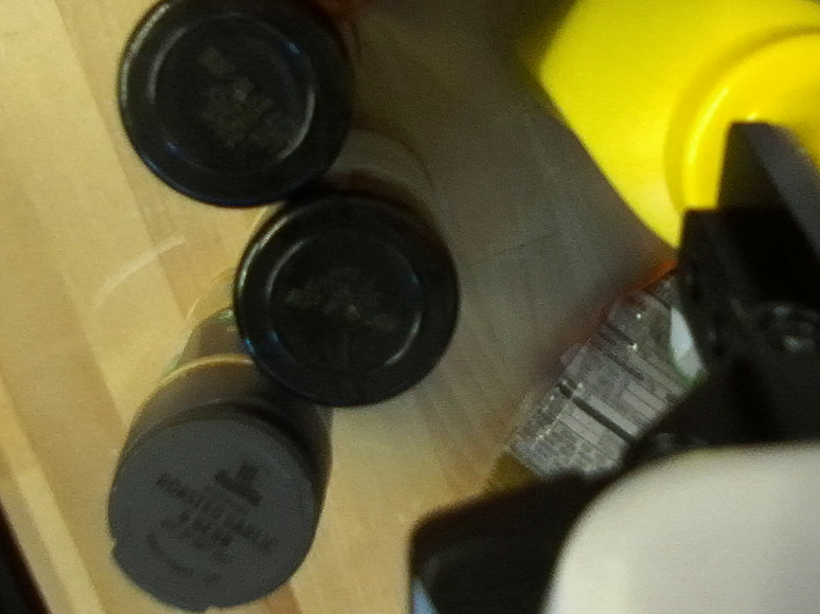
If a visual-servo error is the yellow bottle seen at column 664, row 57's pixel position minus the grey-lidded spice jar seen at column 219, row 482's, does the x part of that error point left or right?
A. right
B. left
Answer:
A
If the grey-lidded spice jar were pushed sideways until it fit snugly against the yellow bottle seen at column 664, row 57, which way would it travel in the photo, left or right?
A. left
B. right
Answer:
B
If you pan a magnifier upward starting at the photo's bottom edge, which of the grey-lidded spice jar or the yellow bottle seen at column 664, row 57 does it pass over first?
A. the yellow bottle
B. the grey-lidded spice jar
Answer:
B
